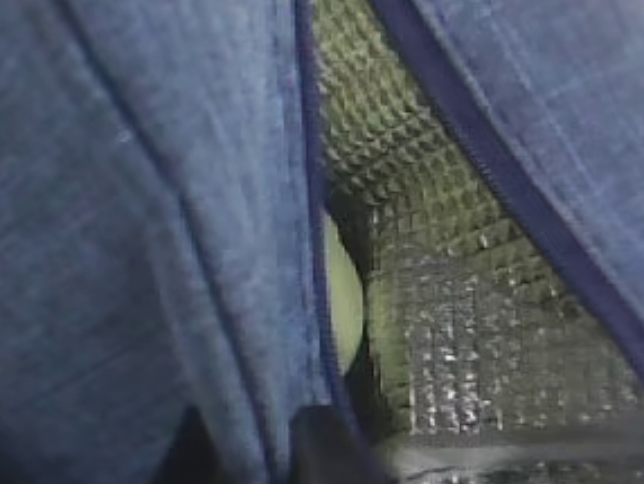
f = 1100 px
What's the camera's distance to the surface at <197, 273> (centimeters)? 9.5
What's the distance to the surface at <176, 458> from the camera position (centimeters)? 10.3
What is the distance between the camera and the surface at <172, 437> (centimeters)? 11.2
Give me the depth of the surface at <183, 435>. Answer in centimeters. 10.7
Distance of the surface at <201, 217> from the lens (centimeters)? 9.5
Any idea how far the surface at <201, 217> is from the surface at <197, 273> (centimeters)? 0.5
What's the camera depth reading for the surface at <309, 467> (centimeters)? 10.0
